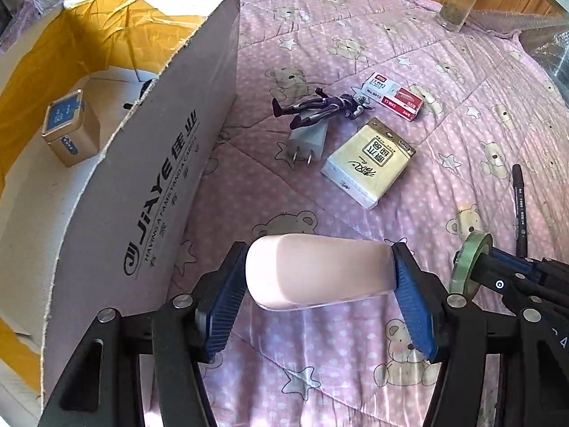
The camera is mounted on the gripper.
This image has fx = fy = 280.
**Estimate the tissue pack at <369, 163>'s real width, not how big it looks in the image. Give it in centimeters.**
~5.3 cm

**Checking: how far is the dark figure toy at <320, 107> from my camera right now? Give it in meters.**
~0.257 m

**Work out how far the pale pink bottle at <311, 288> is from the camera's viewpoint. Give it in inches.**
~3.0 in

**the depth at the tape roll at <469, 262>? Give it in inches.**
~5.1 in

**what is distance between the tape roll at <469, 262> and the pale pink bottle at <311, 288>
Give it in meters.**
~0.102 m

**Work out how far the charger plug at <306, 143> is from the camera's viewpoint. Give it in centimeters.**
~23.5 cm

